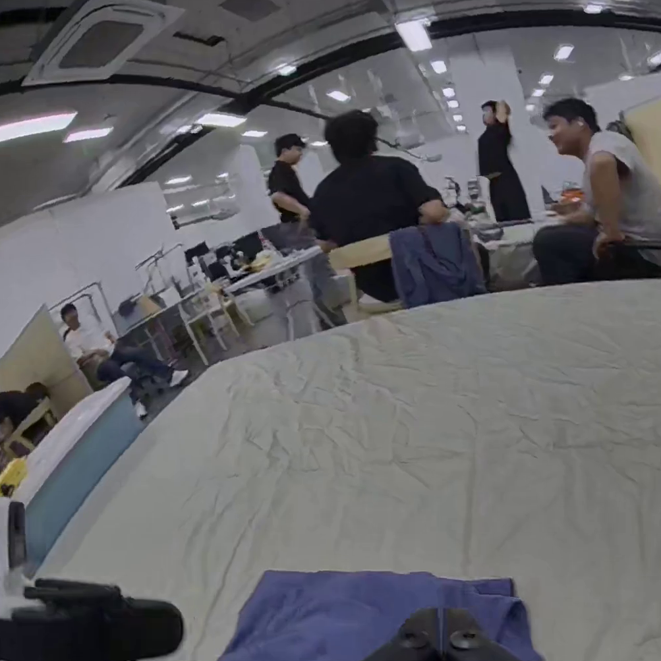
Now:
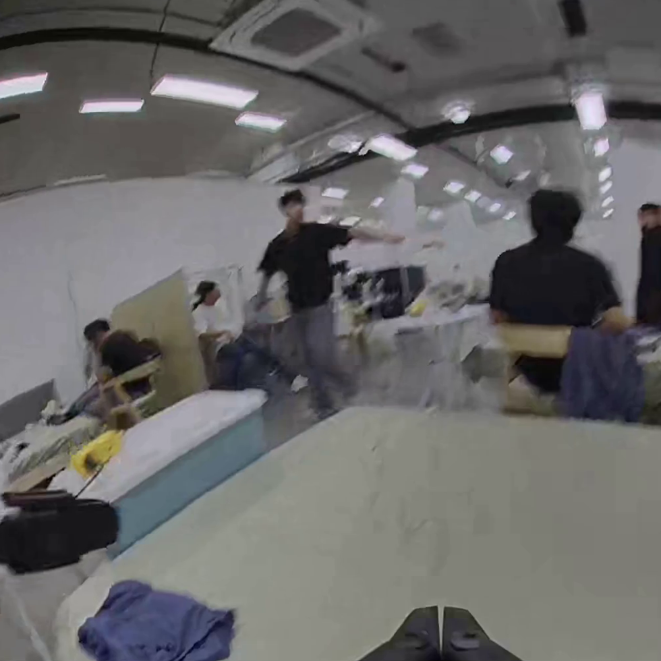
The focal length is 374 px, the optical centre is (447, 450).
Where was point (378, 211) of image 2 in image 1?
[226, 184]
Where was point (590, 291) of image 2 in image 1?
[403, 192]
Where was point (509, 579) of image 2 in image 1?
[328, 440]
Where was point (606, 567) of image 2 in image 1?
[414, 406]
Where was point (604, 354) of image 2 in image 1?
[427, 244]
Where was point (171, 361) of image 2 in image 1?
[58, 395]
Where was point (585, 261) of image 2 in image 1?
[392, 165]
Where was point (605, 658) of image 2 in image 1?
[407, 474]
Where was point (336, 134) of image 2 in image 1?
[164, 124]
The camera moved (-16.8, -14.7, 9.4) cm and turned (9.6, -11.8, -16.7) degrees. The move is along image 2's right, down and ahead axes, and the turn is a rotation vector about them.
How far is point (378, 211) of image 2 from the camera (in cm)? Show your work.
Same point in image 1: (226, 184)
Lens distortion: too large to triangulate
Depth: about 675.2 cm
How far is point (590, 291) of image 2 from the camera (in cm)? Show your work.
Same point in image 1: (403, 192)
Lens distortion: too large to triangulate
Depth: about 125.9 cm
